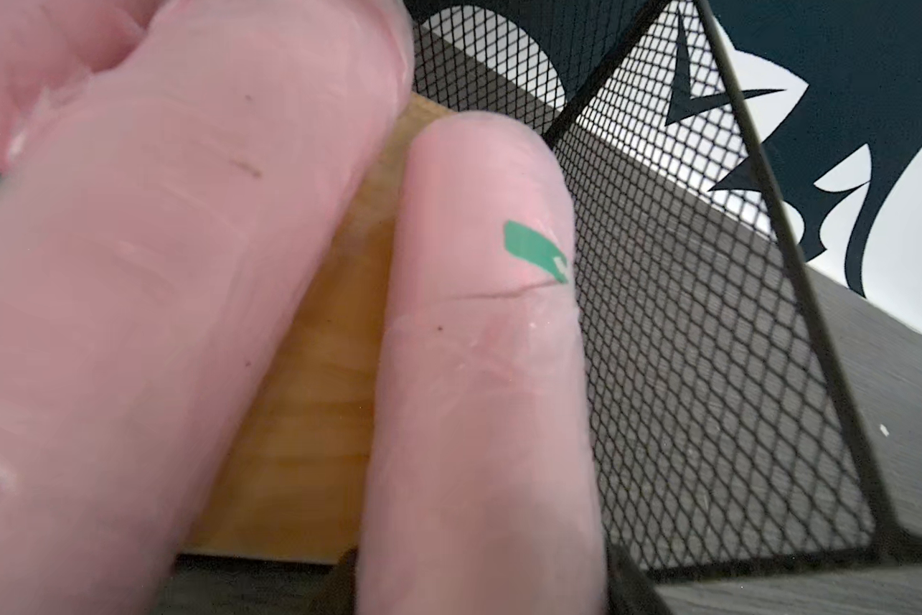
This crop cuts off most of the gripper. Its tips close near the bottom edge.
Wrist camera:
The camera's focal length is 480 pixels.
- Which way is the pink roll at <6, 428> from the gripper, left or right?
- left
